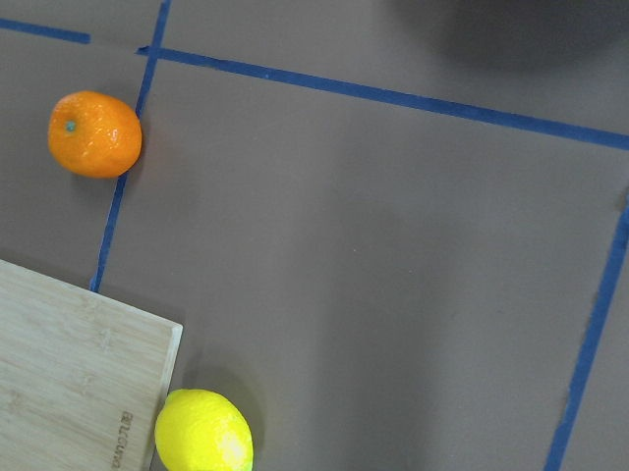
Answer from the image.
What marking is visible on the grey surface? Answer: Straight blue lines
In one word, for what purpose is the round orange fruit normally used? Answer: Eating
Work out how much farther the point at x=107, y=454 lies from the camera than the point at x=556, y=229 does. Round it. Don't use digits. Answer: Eight centimetres.
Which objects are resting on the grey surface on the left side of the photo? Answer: An orange fruit, a yellow rounded object and a pale wooden board
